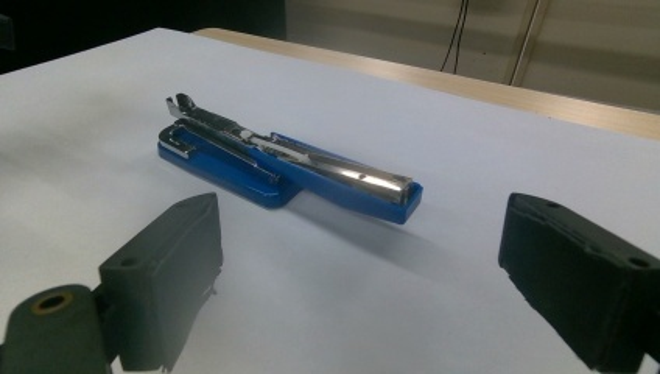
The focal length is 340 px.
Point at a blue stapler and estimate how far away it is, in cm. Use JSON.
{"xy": [265, 167], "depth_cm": 22.3}
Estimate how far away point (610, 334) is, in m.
0.062
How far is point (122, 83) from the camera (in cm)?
39.3
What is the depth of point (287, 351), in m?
0.152
